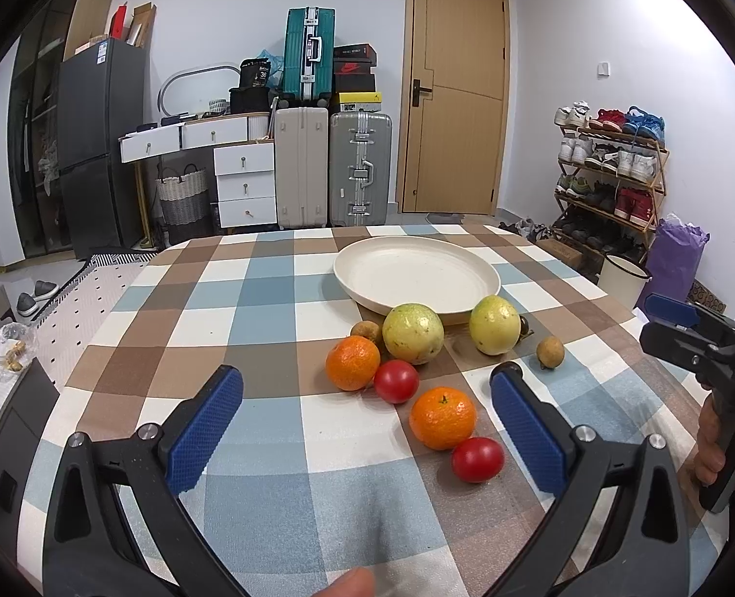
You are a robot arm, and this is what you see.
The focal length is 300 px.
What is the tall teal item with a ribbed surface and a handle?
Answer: A suitcase.
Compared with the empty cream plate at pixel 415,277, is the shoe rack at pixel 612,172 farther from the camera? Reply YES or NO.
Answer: YES
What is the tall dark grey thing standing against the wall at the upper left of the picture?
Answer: A refrigerator.
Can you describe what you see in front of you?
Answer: I see a table with a checked cloth holding an assortment of fruit and an empty plate, in a room with suitcases, a door and shelves of footwear behind it.
